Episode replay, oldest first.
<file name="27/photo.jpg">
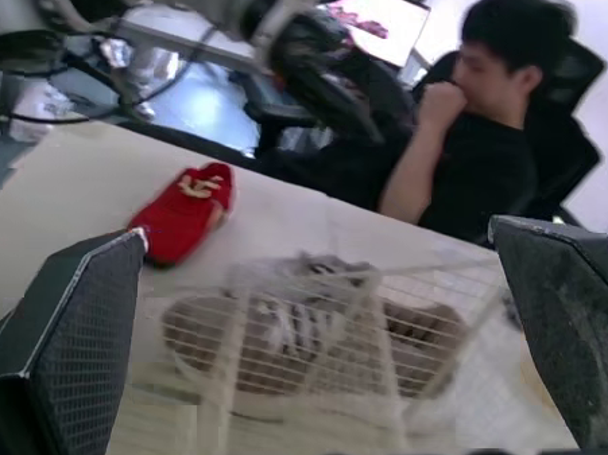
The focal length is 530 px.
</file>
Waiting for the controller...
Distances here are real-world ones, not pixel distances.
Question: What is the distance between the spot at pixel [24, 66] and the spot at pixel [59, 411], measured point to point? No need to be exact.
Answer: 447 millimetres

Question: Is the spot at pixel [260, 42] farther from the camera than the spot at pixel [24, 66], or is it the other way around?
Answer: the spot at pixel [24, 66]

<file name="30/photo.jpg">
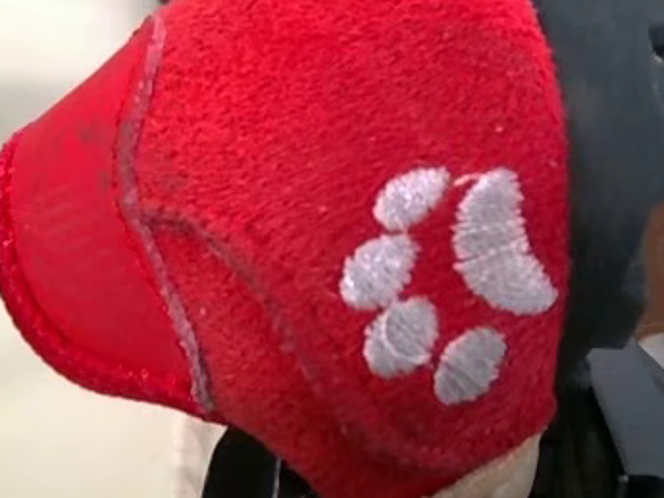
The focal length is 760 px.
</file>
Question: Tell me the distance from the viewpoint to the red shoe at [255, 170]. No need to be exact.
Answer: 55 millimetres

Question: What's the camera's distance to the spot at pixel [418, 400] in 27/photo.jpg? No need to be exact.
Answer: 461 millimetres

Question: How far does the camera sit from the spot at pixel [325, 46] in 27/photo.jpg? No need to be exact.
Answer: 371 millimetres

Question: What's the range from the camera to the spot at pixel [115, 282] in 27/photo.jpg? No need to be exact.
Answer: 87 millimetres

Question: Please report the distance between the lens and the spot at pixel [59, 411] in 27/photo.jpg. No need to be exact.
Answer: 65 millimetres

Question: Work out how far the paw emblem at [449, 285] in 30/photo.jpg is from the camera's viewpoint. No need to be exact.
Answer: 55 millimetres

